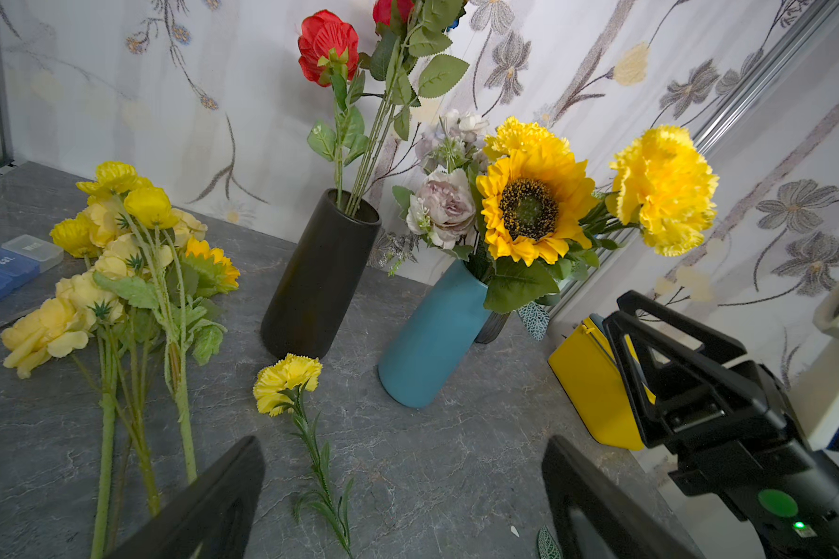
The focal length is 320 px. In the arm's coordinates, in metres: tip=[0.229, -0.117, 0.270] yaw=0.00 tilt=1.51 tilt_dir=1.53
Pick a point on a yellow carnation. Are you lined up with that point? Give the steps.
Yellow carnation: pixel (666, 184)
Where the gripper would land if lowered straight down: below the picture
Offset right in the picture ≈ 0.111 m
Offset up in the picture ≈ 0.119 m
Picture right, in the arm's axes = (cos(yaw), sin(yaw)) = (cos(0.00), sin(0.00)) = (1.000, 0.000)
Picture up, in the arm's axes = (-sin(yaw), cos(yaw)) = (0.000, 1.000)
Move = offset right × picture right + offset up × picture up = 0.111 × (1.000, 0.000) + 0.119 × (0.000, 1.000) = (0.111, 0.119) m
Goal = tip + move = (0.229, -0.117) + (0.111, 0.119) = (0.340, 0.002) m
Distance to move = √(0.111² + 0.119²) = 0.163 m
Lined up (within 0.02 m)? 0.163 ≥ 0.02, so no
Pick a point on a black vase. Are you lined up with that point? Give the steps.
Black vase: pixel (314, 292)
Where the gripper would land if lowered straight down: below the picture
Offset right in the picture ≈ -0.030 m
Offset up in the picture ≈ 0.239 m
Picture right, in the arm's axes = (cos(yaw), sin(yaw)) = (cos(0.00), sin(0.00)) = (1.000, 0.000)
Picture up, in the arm's axes = (-sin(yaw), cos(yaw)) = (0.000, 1.000)
Move = offset right × picture right + offset up × picture up = -0.030 × (1.000, 0.000) + 0.239 × (0.000, 1.000) = (-0.030, 0.239) m
Goal = tip + move = (0.229, -0.117) + (-0.030, 0.239) = (0.199, 0.122) m
Distance to move = √((-0.030)² + 0.239²) = 0.241 m
Lined up (within 0.02 m)? 0.241 ≥ 0.02, so no
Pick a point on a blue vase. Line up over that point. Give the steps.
Blue vase: pixel (418, 362)
Where the gripper would land if lowered straight down: below the picture
Offset right in the picture ≈ 0.127 m
Offset up in the picture ≈ 0.244 m
Picture right, in the arm's axes = (cos(yaw), sin(yaw)) = (cos(0.00), sin(0.00)) = (1.000, 0.000)
Picture up, in the arm's axes = (-sin(yaw), cos(yaw)) = (0.000, 1.000)
Move = offset right × picture right + offset up × picture up = 0.127 × (1.000, 0.000) + 0.244 × (0.000, 1.000) = (0.127, 0.244) m
Goal = tip + move = (0.229, -0.117) + (0.127, 0.244) = (0.356, 0.127) m
Distance to move = √(0.127² + 0.244²) = 0.275 m
Lined up to begin with (within 0.02 m)? 0.275 ≥ 0.02, so no
